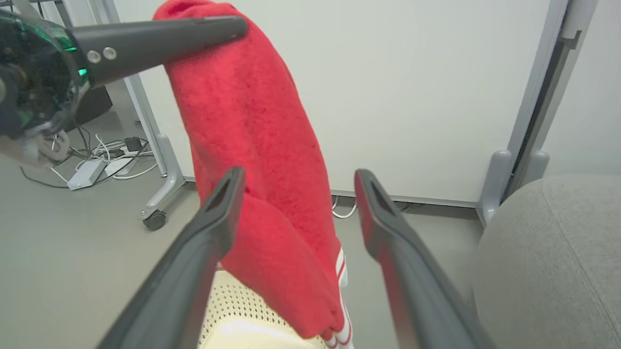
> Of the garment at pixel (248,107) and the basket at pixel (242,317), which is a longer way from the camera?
basket
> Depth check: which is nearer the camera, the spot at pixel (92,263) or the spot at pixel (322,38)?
spot at pixel (322,38)
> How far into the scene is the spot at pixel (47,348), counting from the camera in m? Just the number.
0.560
